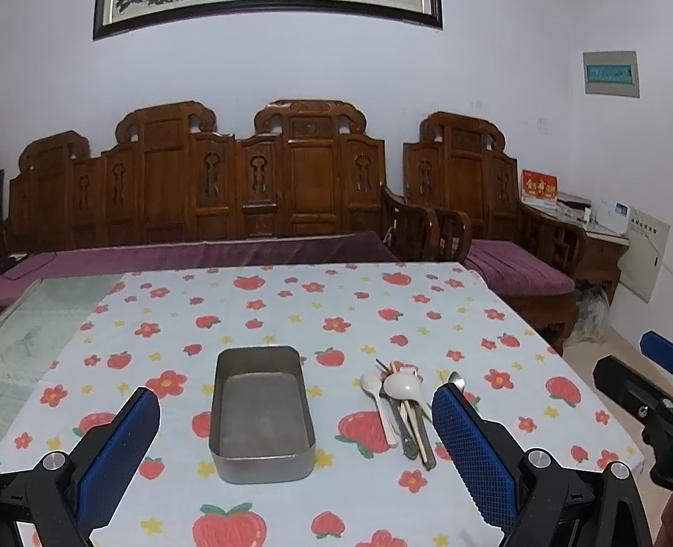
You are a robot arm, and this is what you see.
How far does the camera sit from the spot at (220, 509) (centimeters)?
I'd estimate 29.0 cm.
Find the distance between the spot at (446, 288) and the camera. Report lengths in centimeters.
The depth is 85.3 cm.
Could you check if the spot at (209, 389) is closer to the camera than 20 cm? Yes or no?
No.
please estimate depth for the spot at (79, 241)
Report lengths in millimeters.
Close to 1361 mm.
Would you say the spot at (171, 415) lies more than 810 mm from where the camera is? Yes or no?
No.
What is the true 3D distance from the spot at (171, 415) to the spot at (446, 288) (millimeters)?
704 mm or so.
